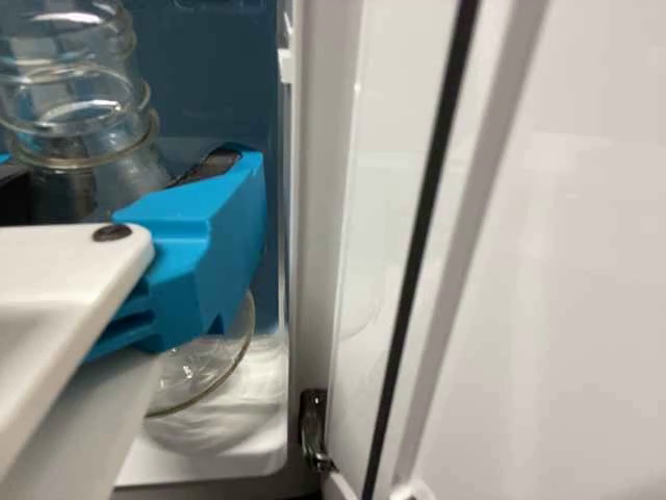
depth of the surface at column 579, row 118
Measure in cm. 6.6
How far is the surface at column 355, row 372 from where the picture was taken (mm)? 136
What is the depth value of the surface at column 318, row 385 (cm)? 16.6
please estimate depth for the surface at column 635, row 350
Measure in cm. 6.7
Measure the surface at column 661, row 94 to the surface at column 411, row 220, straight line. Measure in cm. 4.7
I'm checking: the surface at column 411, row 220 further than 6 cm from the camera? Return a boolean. true
